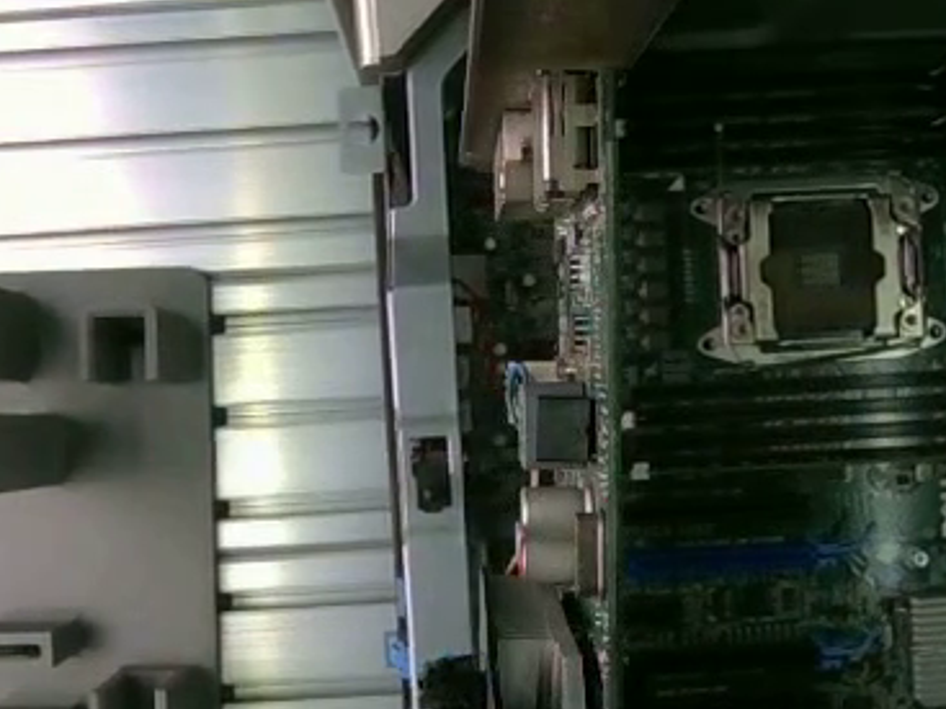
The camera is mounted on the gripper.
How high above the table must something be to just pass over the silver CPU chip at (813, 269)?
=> It reaches 1.8 cm.
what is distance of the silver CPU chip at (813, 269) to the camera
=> I'd say 41.4 cm.
